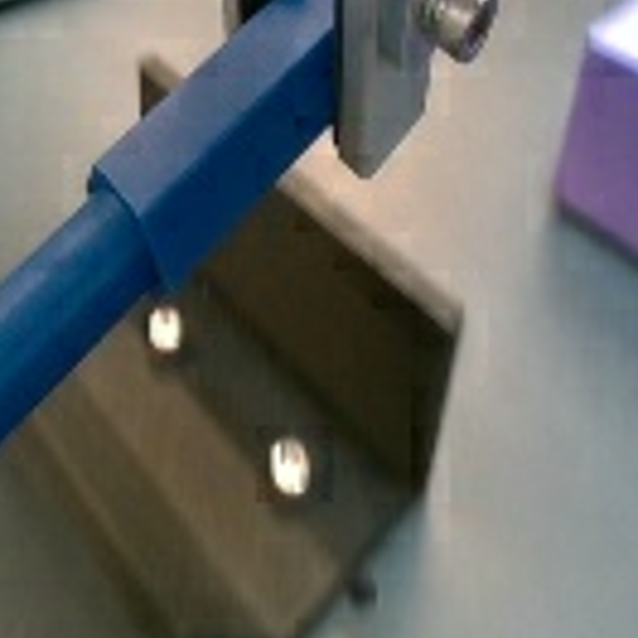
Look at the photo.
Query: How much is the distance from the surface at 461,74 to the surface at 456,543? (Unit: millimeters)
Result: 199 millimeters.
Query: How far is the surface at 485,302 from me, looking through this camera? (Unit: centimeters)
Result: 25.7 centimeters.
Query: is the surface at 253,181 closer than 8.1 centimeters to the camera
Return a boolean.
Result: False
